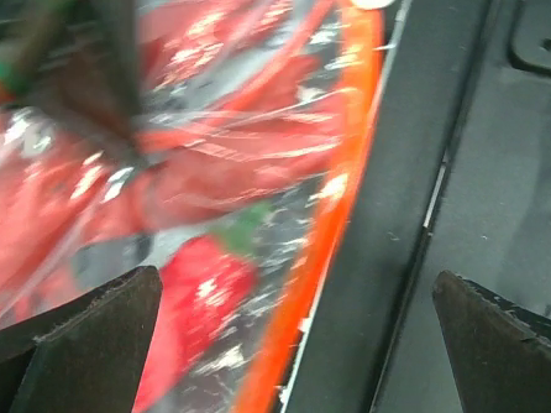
> To grab the black rail near (405,293) from the side while staying clear of the orange zip strip near (321,219), approach from its right or left side, camera's view?
Options: left | right
right
> Suppose a coordinate system puts the orange zip strip near (321,219) at a higher x than the black rail near (405,293). Toward which image side, left or right, does x increase?
Options: right | left
left
> Reading the image line by line, starting at the top like a page of text, which of the orange zip strip near (321,219) or the red chili near (193,298) comes earlier?
Options: the red chili | the orange zip strip
the orange zip strip
